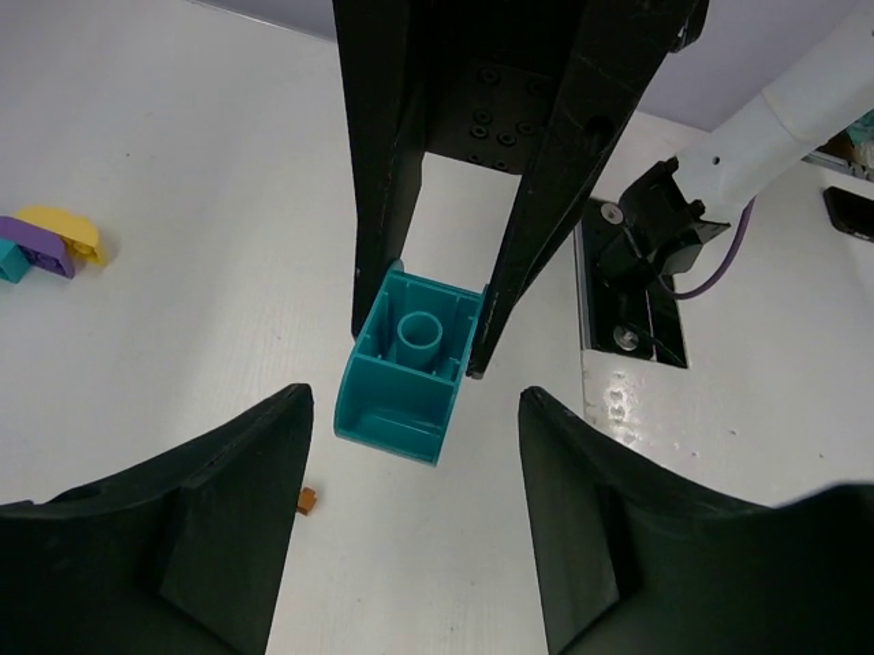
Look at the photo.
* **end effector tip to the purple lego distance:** 38.5cm.
